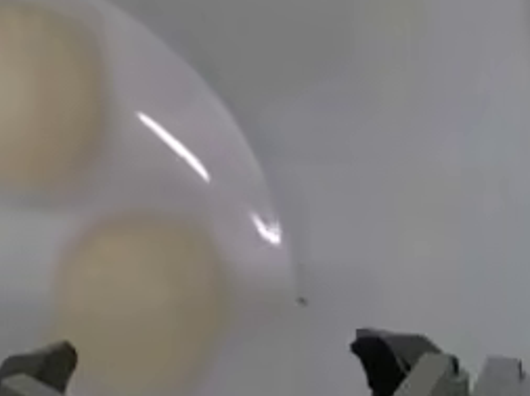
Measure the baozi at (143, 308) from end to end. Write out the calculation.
True size ~ 8.5 cm
Opposite edges: (128, 216), (158, 394)
Size in the image = sqrt((158 - 128)**2 + (394 - 216)**2) = 181 px
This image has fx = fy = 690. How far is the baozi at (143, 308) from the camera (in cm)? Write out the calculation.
Distance from the camera = focal length * true size / size in the image = 690 * 8.5 / 181 = 32.4 cm
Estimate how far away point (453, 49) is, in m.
0.471
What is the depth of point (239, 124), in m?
0.384
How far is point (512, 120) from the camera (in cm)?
48.1
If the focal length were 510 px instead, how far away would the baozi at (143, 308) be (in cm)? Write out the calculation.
Distance from the camera = focal length * true size / size in the image = 510 * 8.5 / 181 = 24.0 cm
